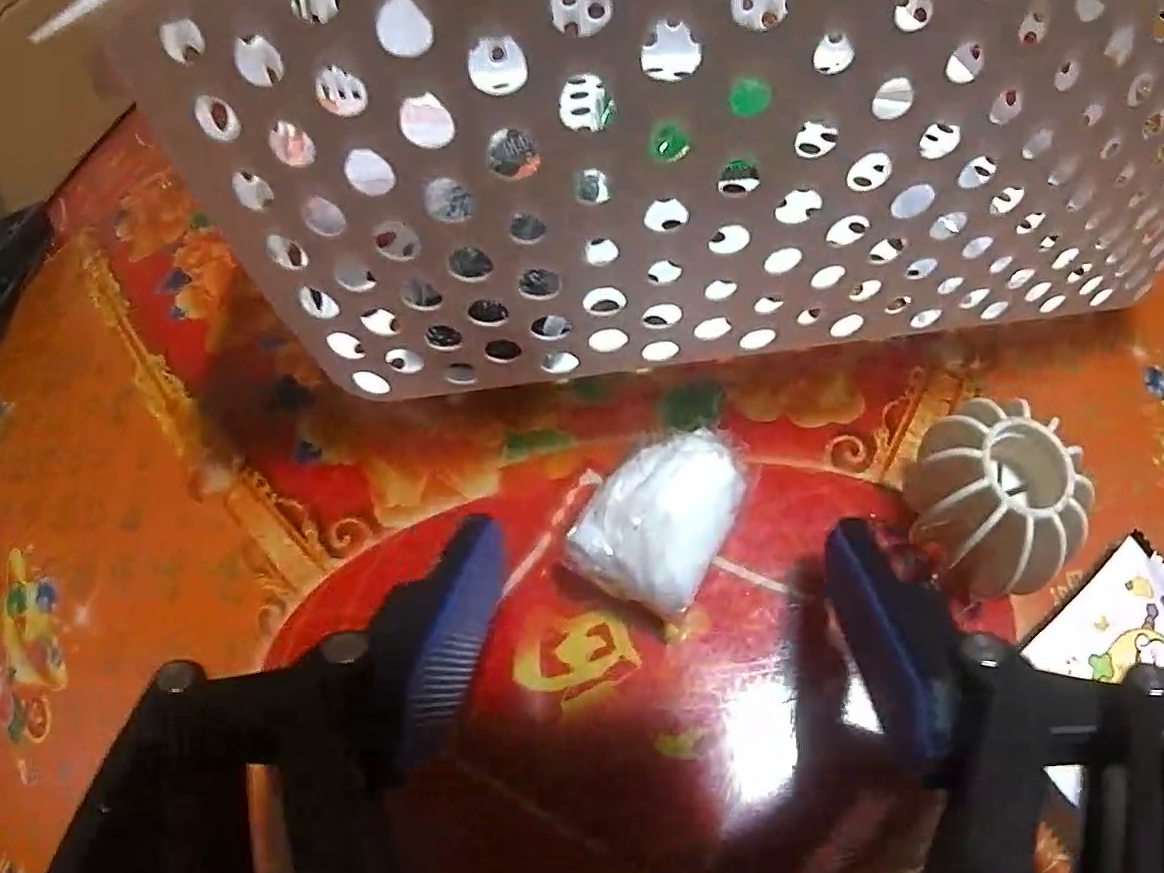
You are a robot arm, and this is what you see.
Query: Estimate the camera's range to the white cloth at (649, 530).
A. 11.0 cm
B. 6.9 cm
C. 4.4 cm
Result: A.
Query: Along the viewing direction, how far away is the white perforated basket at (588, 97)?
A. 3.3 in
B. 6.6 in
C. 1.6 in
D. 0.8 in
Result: A.
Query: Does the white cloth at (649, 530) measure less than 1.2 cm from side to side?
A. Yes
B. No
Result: B.
